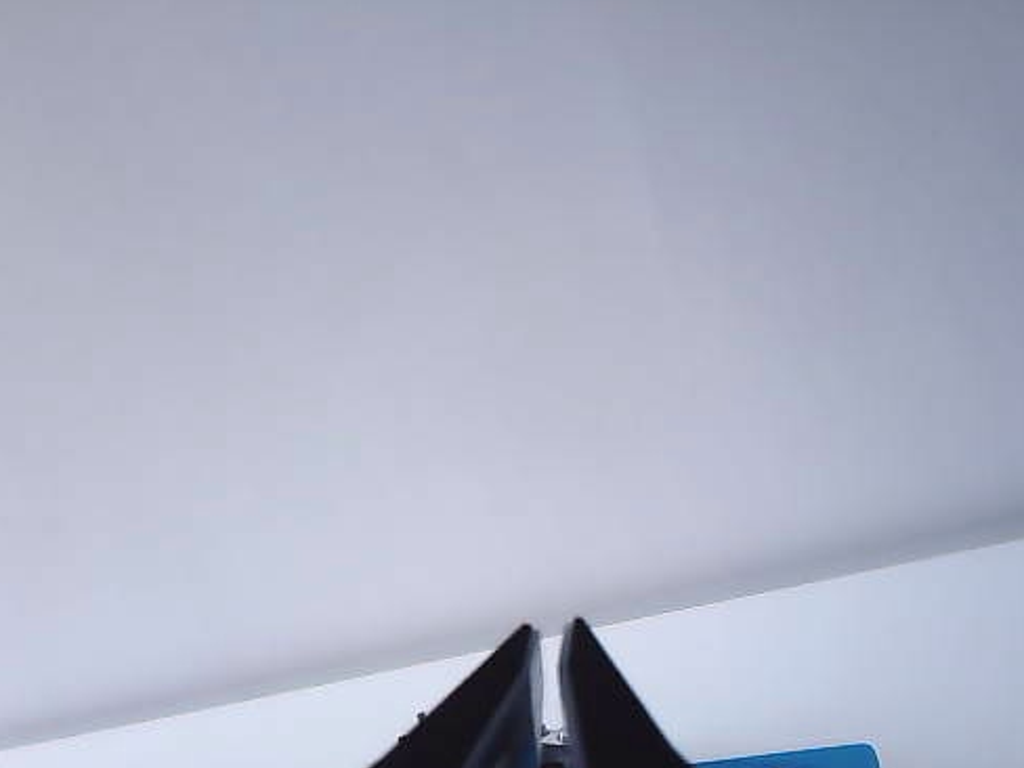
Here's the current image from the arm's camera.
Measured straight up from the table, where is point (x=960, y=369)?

11.8 centimetres

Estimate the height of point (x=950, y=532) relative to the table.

0.0 centimetres

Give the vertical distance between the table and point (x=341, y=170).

34.8 centimetres

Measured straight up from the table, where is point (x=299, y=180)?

35.1 centimetres

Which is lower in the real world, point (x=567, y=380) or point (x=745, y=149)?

Point (x=567, y=380)

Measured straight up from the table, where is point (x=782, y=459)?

8.7 centimetres

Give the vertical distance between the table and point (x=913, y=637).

0.0 centimetres

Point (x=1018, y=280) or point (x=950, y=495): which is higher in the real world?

Point (x=1018, y=280)

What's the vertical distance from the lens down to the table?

33.2 centimetres

